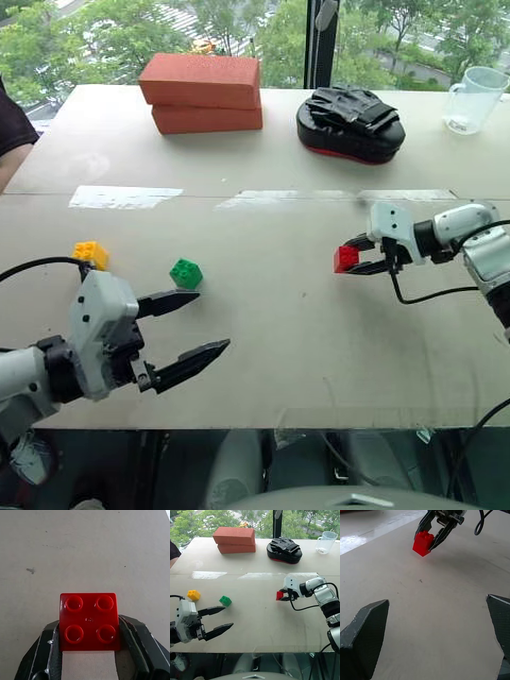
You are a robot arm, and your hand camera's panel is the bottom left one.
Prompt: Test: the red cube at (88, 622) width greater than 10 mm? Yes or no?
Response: Yes.

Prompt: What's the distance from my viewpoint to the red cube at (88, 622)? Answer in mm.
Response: 82 mm.

